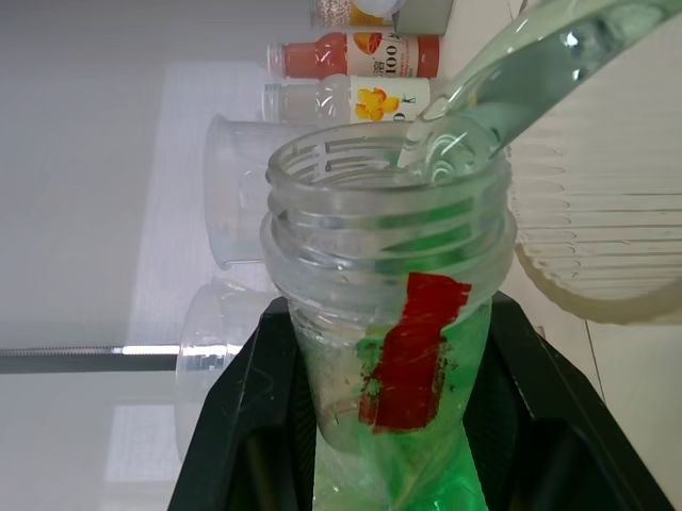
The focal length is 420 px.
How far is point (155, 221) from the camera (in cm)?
65.3
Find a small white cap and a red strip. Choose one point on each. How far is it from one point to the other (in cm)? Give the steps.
Small white cap: pixel (273, 89), depth ≈ 42.4 cm
Red strip: pixel (408, 375), depth ≈ 5.8 cm
Gap across the image ≈ 20.0 cm
Depth gap = 42.4 - 5.8 = 36.6 cm
Distance = sqrt(gap across the image^2 + depth gap^2) = sqrt(20.0^2 + 36.6^2) = 41.7 cm
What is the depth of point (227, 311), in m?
0.393
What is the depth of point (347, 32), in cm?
46.5
